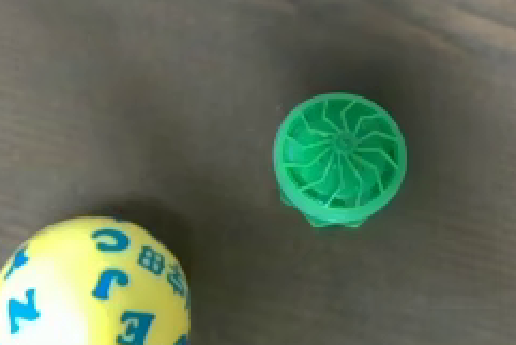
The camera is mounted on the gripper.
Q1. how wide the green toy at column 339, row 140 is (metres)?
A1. 0.050 metres

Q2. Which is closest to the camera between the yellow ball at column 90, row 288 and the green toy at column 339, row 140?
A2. the yellow ball

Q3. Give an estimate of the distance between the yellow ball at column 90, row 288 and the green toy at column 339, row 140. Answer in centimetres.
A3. 10.9 centimetres

